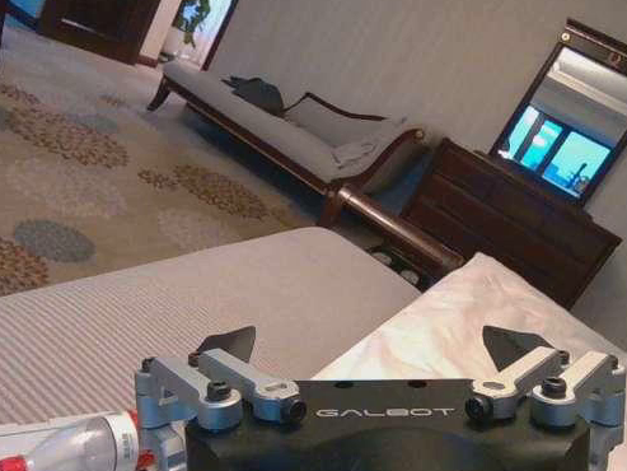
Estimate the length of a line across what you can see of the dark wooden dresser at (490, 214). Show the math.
Physical size ≈ 110.9 cm
Edges: (425, 174), (593, 276)
Size in the image = √((593 − 425)² + (276 − 174)²) = 197 px
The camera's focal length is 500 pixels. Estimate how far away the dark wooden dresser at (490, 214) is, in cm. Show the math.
Depth = focal length × physical size ÷ size in the image = 500 × 110.9 ÷ 197 = 281.5 cm
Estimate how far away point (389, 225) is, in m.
1.640
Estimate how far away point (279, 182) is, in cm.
348.3
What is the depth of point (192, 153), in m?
3.082
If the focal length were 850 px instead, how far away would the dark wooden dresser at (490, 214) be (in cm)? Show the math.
Depth = focal length × physical size ÷ size in the image = 850 × 110.9 ÷ 197 = 478.5 cm
